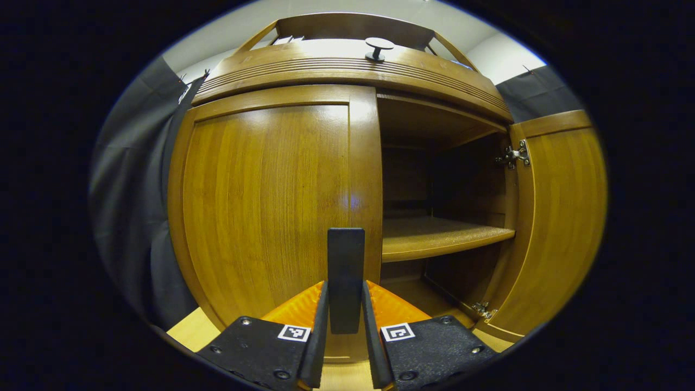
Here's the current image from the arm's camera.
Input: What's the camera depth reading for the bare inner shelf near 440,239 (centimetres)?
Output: The camera is 23.5 cm from the bare inner shelf near 440,239.
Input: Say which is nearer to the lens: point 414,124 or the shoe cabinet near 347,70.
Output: Pretty sure it's the shoe cabinet near 347,70.
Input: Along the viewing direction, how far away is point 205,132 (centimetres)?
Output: I'd say 15.0 cm.
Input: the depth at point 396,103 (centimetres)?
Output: Close to 19.7 cm.
